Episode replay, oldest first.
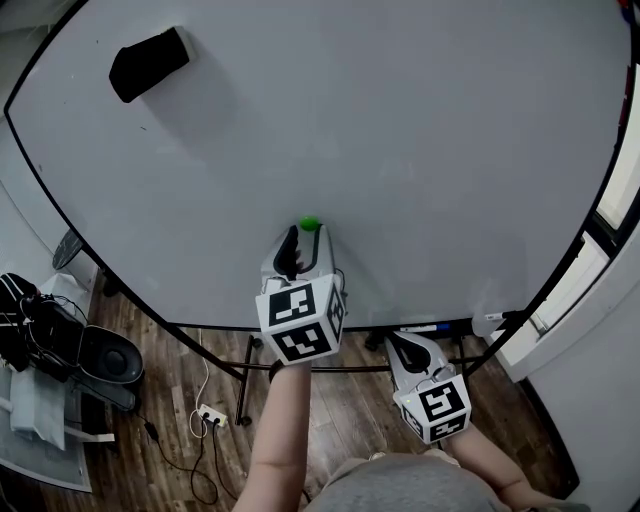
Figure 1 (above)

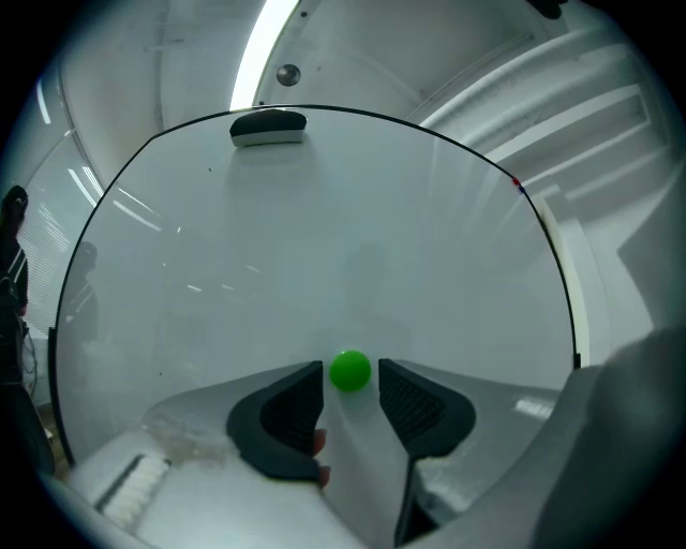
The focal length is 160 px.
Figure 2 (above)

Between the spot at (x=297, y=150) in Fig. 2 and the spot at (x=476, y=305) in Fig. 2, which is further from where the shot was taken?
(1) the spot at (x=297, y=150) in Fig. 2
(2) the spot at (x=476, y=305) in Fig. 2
1
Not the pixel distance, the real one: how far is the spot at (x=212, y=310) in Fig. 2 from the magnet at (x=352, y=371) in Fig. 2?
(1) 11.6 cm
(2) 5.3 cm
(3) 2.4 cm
1
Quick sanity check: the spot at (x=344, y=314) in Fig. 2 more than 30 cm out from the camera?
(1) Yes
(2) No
2
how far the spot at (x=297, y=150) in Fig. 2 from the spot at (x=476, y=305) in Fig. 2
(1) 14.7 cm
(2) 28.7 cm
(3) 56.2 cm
2
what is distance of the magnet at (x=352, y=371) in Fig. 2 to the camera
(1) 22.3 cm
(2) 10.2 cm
2
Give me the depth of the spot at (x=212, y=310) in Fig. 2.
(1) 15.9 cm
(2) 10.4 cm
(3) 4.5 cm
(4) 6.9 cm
2
